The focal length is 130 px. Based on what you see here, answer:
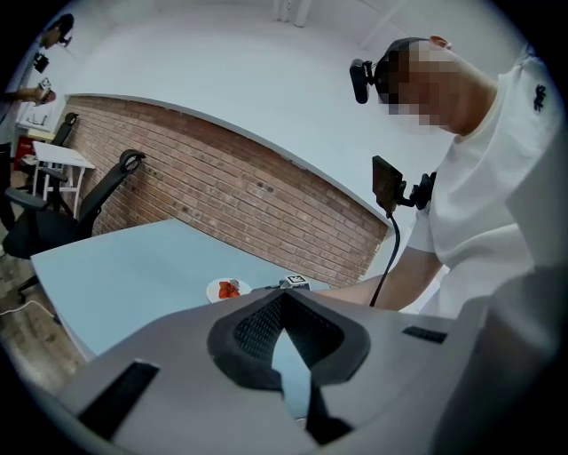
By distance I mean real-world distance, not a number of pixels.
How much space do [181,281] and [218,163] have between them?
0.694 metres

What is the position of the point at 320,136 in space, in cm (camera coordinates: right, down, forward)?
(21.8, -52.0, 68.6)

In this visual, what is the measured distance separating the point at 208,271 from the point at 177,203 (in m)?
0.567

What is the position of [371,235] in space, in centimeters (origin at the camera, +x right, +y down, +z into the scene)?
(73.3, 8.2, 100.1)

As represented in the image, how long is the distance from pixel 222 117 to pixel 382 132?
3.562 feet

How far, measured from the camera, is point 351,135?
709 millimetres

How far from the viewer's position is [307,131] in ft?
2.201

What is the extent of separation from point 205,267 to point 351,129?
43.90 inches

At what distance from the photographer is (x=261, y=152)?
0.778 meters

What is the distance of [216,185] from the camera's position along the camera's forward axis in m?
0.765

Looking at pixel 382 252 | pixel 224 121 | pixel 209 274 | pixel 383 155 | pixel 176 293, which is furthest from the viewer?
pixel 382 252

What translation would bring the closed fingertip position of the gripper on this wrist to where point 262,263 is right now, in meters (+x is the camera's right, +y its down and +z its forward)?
(-0.142, 0.187, 0.706)

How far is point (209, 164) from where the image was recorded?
73.8 cm

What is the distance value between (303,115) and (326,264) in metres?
1.009

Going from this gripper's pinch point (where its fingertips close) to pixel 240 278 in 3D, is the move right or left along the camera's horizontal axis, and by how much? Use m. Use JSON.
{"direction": "left", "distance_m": 0.197}

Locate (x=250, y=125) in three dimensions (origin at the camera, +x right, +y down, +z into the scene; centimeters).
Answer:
(-17.9, -54.3, 62.1)

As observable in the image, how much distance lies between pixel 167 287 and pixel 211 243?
44.5cm

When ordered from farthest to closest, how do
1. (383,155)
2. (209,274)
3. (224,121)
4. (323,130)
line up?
1. (383,155)
2. (323,130)
3. (224,121)
4. (209,274)

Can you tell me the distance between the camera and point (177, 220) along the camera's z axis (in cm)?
72.6

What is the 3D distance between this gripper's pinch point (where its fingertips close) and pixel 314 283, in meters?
0.886

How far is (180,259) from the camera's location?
17.34 inches

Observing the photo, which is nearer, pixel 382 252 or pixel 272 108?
pixel 272 108

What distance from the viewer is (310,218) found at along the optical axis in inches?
35.12

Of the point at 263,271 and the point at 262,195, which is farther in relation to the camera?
the point at 262,195

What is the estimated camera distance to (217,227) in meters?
0.803

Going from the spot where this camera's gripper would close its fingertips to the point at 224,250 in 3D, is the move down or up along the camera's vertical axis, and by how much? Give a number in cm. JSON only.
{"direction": "down", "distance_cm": 9.0}

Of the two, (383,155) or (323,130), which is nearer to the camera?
(323,130)
